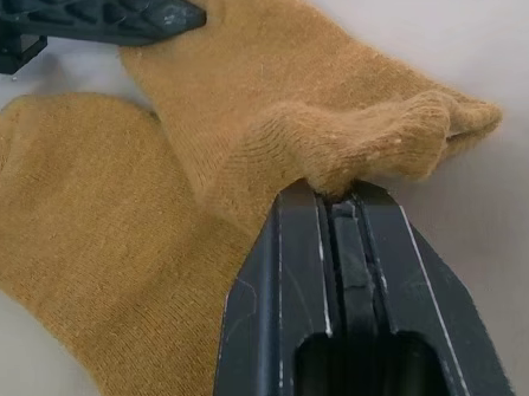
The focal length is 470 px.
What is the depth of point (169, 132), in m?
0.154
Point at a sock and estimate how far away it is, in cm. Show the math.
Location: (113, 216)
Edges: (46, 326), (334, 25)
Size in the image = sqrt((334 - 46)^2 + (326 - 25)^2) = 417 px
Physical size: about 12.7 cm
Distance = focal length * physical size / size in the image = 470 * 12.7 / 417 = 14.3 cm
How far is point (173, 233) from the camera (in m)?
0.135
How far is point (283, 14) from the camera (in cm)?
16.2
